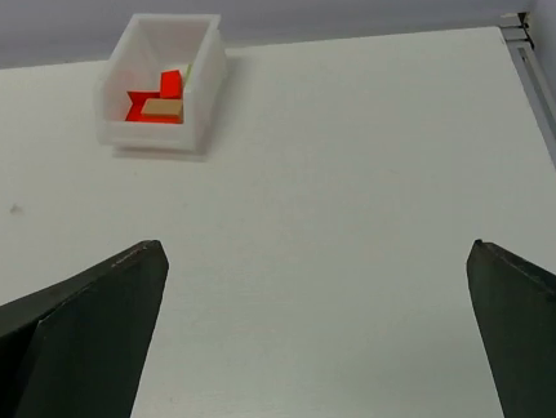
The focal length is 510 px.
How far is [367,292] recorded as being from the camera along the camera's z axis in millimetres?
488

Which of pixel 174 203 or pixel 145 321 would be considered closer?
pixel 145 321

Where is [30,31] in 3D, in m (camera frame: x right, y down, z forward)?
(-0.362, -0.260, 0.751)

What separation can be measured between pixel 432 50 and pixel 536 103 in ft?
0.501

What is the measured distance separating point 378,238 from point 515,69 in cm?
30.8

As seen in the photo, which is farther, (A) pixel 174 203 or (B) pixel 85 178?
(B) pixel 85 178

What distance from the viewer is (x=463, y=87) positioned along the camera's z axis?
61.7cm

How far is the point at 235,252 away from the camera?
1.747 ft

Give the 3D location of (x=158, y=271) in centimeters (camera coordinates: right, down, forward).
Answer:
(-3.4, 1.8, 14.8)

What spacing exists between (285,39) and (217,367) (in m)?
0.467

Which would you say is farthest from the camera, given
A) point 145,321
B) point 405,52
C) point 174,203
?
point 405,52

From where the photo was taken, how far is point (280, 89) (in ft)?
2.154

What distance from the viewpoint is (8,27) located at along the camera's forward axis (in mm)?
748

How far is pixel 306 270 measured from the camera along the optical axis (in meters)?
0.510

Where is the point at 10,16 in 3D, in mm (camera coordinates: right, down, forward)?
(-379, -275, 730)

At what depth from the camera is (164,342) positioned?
490 millimetres

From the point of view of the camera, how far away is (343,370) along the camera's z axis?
0.451 m

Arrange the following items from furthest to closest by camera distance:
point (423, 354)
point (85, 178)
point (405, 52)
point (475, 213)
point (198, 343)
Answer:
1. point (405, 52)
2. point (85, 178)
3. point (475, 213)
4. point (198, 343)
5. point (423, 354)

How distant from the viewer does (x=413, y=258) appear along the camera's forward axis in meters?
0.500

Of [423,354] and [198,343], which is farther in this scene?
[198,343]

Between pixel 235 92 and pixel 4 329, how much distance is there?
605mm

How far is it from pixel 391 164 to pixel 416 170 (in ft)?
0.093

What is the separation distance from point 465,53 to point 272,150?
0.293 meters
